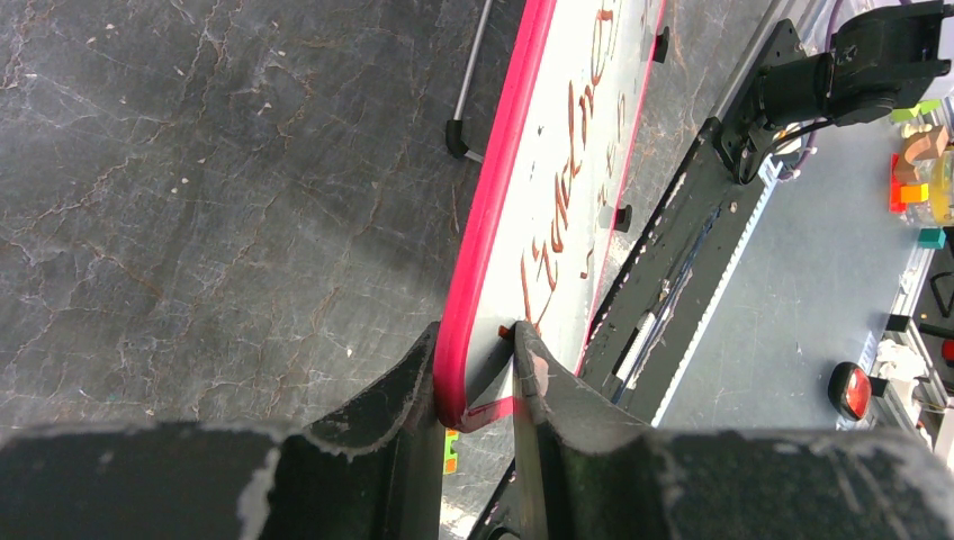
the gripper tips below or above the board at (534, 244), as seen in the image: below
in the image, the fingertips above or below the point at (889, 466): above
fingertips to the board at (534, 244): 32 millimetres
